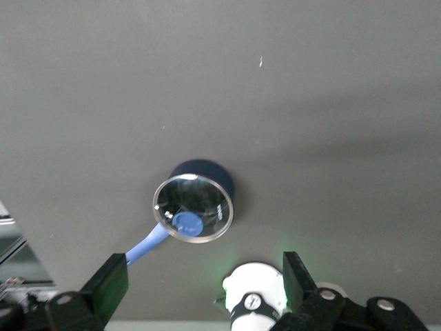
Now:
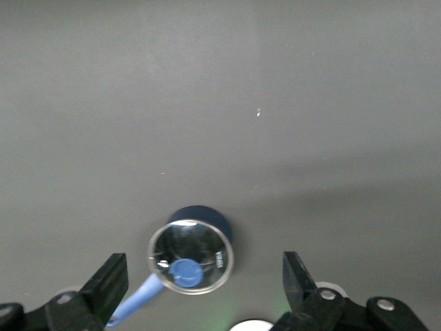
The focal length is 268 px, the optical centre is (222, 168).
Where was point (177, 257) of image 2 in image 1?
[181, 207]
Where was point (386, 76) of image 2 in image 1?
[411, 14]
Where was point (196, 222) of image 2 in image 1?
[197, 177]
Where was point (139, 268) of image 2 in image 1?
[147, 217]
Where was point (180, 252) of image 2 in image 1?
[183, 203]
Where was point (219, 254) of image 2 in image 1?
[219, 207]
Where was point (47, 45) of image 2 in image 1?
out of view
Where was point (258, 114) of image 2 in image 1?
[260, 64]
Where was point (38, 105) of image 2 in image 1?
[30, 56]
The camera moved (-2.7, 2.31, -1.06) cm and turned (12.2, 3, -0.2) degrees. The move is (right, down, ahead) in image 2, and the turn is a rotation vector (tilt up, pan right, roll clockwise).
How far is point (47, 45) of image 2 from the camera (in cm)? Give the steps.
In image 1: out of view, so can't triangulate
Depth: about 52.7 cm
